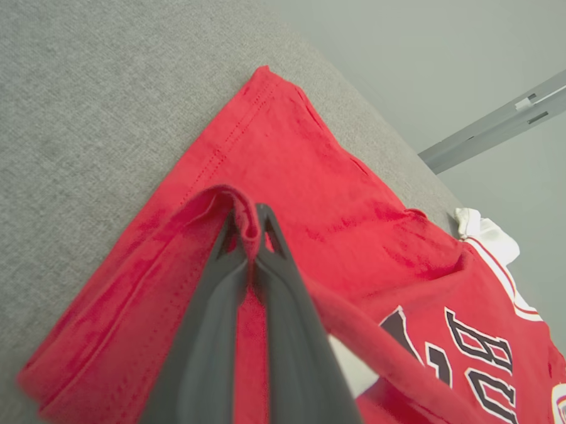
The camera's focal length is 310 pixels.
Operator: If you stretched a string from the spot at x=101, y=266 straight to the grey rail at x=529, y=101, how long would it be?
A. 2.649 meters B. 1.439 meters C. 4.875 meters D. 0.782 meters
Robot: D
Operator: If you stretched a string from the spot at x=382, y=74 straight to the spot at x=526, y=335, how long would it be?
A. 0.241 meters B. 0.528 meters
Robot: B
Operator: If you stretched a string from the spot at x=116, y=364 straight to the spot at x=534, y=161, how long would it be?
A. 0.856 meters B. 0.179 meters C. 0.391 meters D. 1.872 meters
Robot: A
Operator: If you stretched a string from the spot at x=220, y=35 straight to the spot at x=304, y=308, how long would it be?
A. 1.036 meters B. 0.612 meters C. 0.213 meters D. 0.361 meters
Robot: C
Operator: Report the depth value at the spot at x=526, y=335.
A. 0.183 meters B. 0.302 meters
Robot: B
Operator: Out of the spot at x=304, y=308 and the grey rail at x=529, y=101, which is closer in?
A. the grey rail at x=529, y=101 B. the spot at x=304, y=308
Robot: B
